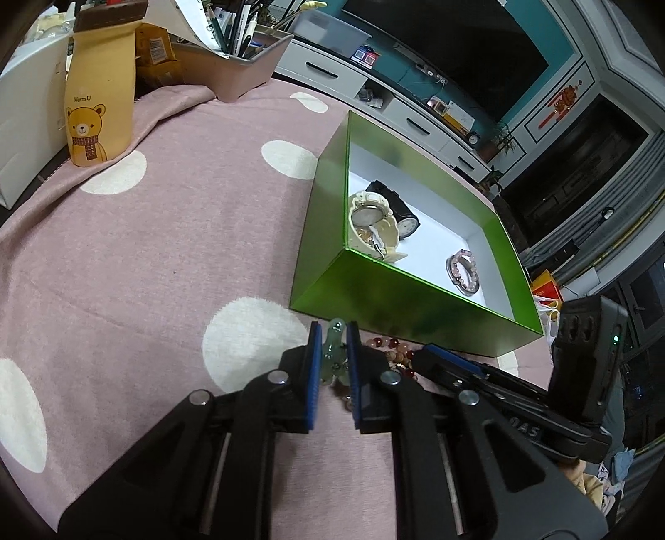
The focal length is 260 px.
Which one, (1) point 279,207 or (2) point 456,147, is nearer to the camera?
(1) point 279,207

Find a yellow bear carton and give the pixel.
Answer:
(99, 104)

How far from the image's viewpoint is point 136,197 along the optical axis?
147mm

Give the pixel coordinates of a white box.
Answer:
(25, 125)

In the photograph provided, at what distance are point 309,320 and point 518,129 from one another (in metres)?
2.846

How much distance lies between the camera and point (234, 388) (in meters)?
0.124

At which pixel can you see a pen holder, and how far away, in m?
[241, 54], 0.240 m

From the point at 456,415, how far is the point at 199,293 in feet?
0.485

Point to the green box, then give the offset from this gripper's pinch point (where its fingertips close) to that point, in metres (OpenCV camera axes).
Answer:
(415,287), offset (0.046, -0.022, 0.006)

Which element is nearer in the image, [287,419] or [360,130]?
[287,419]

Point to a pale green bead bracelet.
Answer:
(334, 351)

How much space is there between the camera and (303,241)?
0.197 metres

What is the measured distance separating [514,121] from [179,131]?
276.2cm

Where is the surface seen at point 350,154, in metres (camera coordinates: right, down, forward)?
(0.022, -0.128, 0.281)

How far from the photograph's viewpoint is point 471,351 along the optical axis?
233 mm

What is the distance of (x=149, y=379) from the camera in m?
0.100

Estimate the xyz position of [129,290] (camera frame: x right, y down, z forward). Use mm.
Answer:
(-122, 17, 117)

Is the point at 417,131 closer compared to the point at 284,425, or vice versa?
the point at 284,425

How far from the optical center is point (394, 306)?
154 mm

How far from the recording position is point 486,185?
2265 millimetres

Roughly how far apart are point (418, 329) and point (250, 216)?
0.158 metres

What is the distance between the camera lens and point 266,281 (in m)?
0.172
